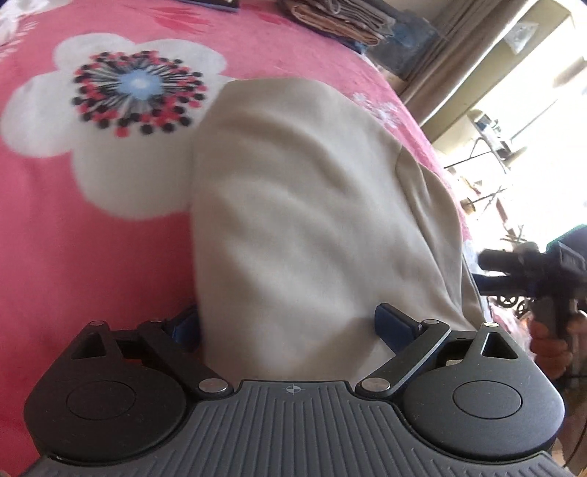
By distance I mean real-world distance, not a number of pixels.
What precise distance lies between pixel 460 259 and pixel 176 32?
40.1 centimetres

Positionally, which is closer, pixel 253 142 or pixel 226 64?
pixel 253 142

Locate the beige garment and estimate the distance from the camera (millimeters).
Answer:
(304, 205), 142 millimeters

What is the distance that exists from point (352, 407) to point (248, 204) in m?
0.098

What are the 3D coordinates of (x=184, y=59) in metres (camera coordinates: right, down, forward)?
(-0.114, -0.188, 0.222)

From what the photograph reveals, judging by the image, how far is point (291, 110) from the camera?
161mm

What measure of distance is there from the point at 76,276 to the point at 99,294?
0.017 metres

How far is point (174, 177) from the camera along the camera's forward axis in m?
0.162

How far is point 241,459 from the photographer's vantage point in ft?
0.128

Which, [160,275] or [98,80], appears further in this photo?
[98,80]

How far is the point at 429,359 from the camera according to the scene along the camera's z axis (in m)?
0.073

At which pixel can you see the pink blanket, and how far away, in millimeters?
(73,239), 111 millimeters

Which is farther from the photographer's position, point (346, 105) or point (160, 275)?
point (346, 105)

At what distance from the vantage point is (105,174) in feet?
0.446

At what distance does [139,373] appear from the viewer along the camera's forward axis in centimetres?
6.0

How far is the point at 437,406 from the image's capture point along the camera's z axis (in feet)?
0.162

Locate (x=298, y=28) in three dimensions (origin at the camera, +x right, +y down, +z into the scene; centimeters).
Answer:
(0.9, -43.8, 43.9)

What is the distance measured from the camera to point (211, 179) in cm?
13.3

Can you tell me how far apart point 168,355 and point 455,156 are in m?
2.215
